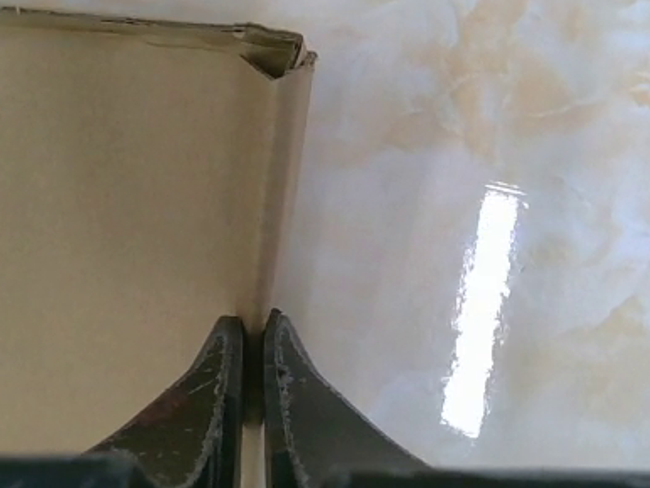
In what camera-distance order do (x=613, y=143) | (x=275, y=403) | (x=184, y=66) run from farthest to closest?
(x=613, y=143)
(x=184, y=66)
(x=275, y=403)

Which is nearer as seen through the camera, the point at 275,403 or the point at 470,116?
the point at 275,403

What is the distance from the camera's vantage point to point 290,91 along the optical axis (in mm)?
172

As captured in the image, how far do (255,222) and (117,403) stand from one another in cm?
6.1

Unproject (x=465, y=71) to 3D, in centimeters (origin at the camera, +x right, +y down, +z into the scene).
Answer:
(3.7, -4.6, 17.9)

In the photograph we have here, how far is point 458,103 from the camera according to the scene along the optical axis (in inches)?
7.07

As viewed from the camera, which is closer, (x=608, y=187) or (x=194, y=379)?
(x=194, y=379)

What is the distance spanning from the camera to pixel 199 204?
16.4 cm

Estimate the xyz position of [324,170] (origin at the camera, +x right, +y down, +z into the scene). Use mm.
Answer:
(-1, -20, 180)

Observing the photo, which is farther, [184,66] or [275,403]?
[184,66]

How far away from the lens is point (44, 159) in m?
0.160

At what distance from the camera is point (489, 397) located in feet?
0.612

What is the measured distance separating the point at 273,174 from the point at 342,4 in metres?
0.050

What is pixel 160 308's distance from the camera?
0.168 m

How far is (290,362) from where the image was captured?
11.3 cm

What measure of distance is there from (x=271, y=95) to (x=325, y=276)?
0.169 ft

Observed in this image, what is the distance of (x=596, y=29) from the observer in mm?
178

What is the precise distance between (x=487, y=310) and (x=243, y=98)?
87 millimetres

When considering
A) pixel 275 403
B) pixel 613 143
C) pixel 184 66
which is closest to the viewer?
pixel 275 403

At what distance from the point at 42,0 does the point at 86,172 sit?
5.5 centimetres

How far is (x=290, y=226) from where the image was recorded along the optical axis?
18.1cm

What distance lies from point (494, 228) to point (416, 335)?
0.036 m

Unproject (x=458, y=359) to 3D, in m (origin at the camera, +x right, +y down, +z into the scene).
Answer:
(0.037, 0.032, 0.186)
